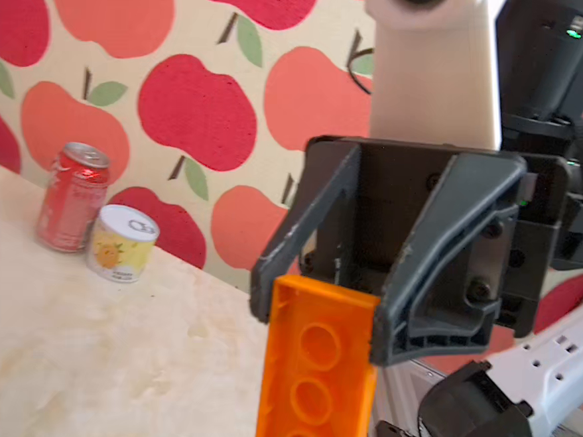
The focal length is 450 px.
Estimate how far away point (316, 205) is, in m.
0.140
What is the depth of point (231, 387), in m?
0.486
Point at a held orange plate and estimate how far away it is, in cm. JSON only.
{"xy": [314, 405], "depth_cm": 11.8}
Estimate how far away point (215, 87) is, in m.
0.653
